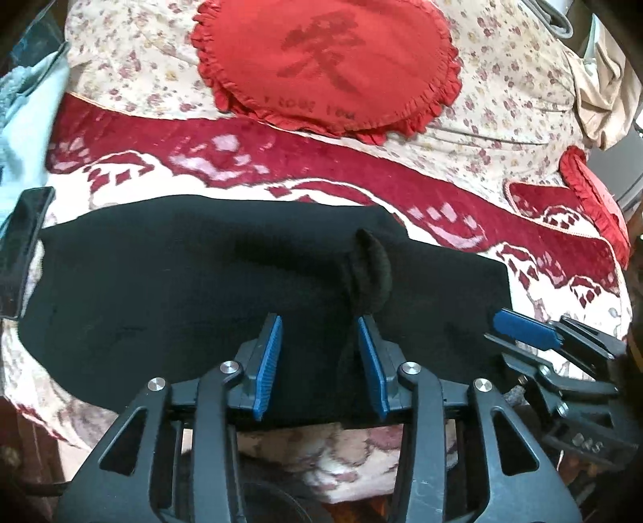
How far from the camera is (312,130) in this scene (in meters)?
0.334

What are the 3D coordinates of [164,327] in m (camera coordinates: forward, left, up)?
(0.118, 0.087, -0.036)

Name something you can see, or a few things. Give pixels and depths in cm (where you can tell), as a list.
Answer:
- floral quilt (502, 101)
- red heart cushion (326, 64): 25.1 cm
- red-and-white blanket (241, 161): 22.0 cm

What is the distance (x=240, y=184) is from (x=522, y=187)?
629mm

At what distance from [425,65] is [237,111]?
307 mm

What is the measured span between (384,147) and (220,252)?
0.355 meters

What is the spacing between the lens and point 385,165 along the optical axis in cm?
28.3

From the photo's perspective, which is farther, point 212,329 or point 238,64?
point 238,64

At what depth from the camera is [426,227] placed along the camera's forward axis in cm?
23.9

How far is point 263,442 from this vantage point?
0.129 metres

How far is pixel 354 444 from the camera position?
0.141m

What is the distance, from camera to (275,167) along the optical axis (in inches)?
8.92

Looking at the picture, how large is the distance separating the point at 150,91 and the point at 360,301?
508 millimetres

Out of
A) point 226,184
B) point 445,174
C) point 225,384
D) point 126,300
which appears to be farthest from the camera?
point 445,174

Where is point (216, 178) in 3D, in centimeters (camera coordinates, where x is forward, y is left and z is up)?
(19.9, 9.1, 7.5)

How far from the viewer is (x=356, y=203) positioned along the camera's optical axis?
22.7cm

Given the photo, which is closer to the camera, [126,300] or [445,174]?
[126,300]

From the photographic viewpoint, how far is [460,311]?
15.9 centimetres
